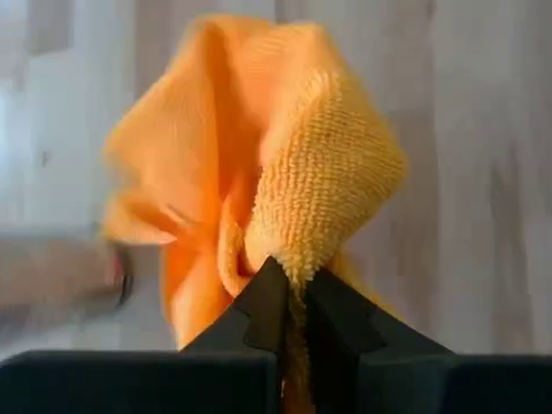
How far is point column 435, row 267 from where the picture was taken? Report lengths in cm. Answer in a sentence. The distance between the lens and point column 435, row 267 is 24.3 cm.
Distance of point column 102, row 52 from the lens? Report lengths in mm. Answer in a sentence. From the lens, point column 102, row 52 is about 291 mm away.
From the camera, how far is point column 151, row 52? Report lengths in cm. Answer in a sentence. The estimated depth of point column 151, row 52 from the camera is 28.4 cm.
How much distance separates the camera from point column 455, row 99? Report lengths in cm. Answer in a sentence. In camera coordinates, point column 455, row 99 has a depth of 24.8 cm.
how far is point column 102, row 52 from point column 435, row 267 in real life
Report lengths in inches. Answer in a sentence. Going straight from point column 435, row 267 to point column 102, row 52 covers 11.6 in.
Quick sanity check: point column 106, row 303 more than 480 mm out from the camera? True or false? false
